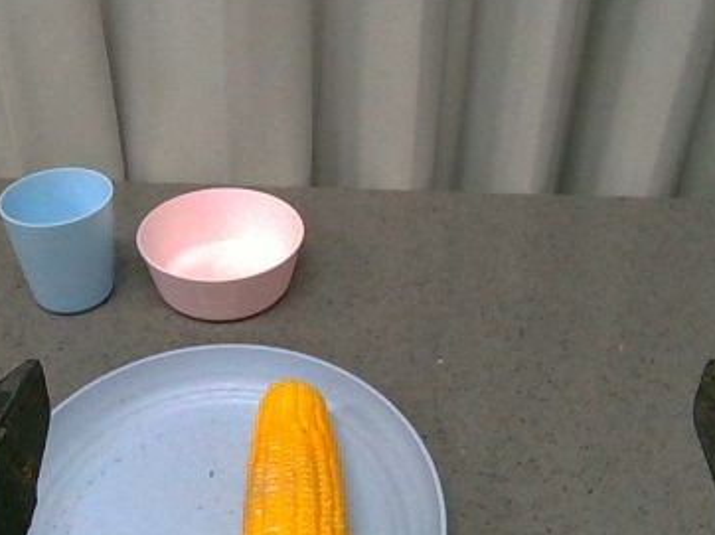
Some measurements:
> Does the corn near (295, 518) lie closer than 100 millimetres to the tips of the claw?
no
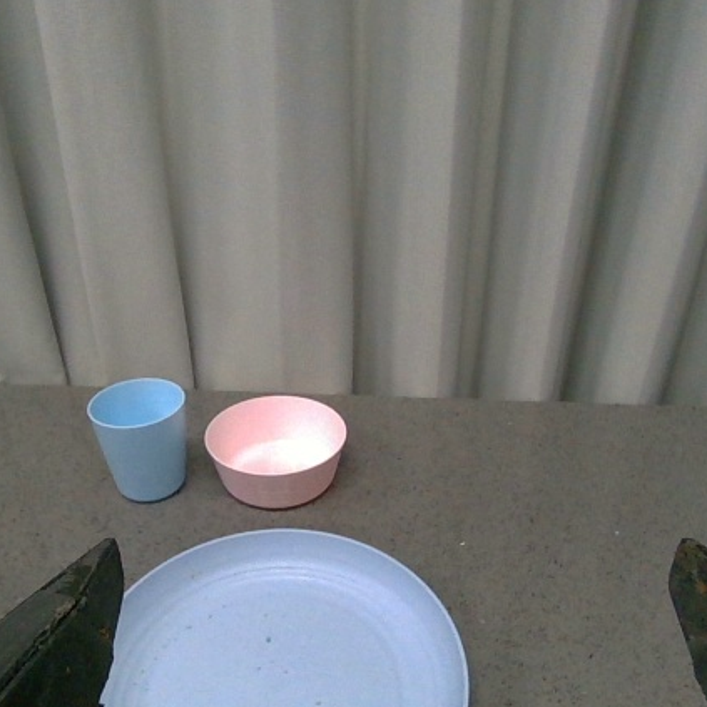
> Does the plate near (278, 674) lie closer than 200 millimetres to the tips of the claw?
no
